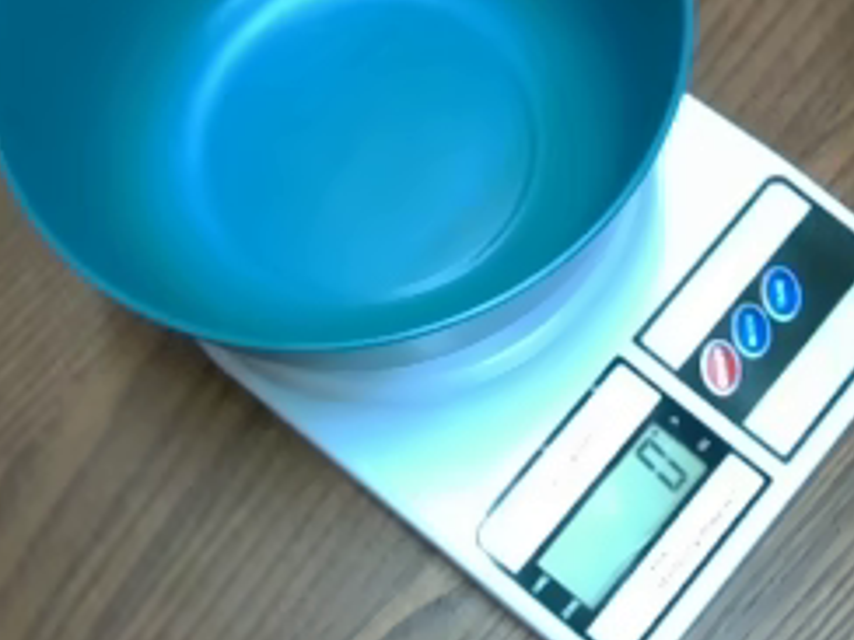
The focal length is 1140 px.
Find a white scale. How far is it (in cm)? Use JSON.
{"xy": [593, 449], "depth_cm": 31.6}
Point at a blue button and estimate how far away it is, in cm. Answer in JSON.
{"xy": [778, 285], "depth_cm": 32.6}
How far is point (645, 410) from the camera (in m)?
0.318
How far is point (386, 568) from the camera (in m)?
0.331
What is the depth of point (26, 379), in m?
0.353
